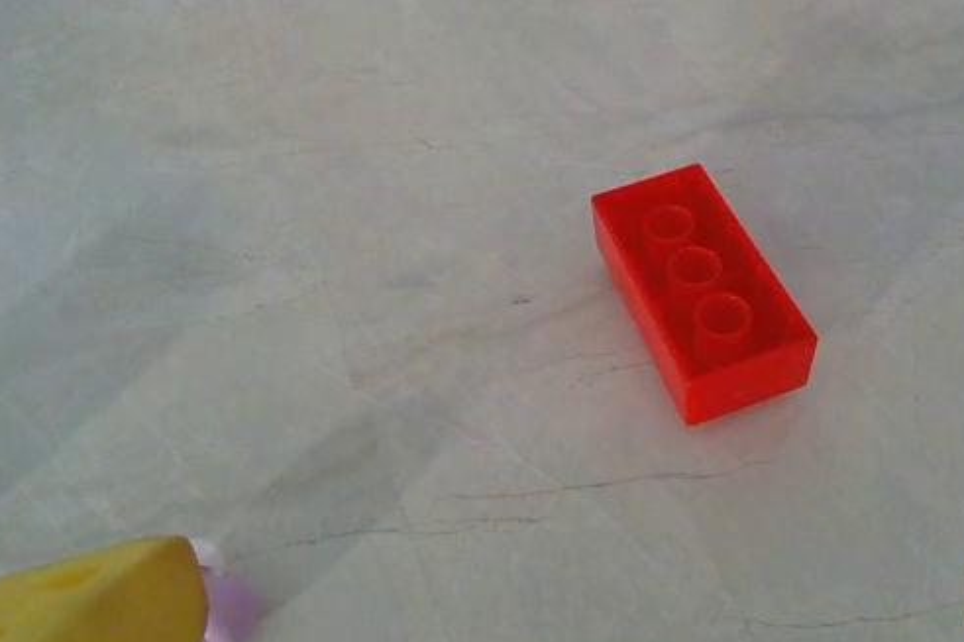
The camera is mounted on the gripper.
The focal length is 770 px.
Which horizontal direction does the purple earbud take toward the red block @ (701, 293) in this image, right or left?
Right.
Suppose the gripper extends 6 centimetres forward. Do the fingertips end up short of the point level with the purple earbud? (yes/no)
No.
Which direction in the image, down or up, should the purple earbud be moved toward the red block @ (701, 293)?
Up.
